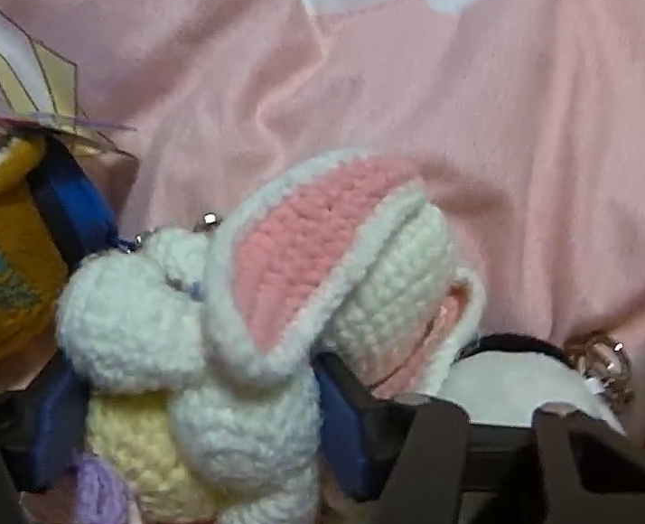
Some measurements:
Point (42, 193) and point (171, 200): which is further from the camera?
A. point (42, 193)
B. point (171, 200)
B.

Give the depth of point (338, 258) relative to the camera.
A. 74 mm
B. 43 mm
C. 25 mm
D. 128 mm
D.

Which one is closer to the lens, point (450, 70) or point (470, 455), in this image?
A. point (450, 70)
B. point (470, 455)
B.

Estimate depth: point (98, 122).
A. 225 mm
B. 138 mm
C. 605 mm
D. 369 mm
A.

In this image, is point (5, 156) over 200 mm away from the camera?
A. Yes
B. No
B.

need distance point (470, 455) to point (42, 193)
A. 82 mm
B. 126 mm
B.

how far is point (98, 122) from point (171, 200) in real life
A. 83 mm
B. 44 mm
B.

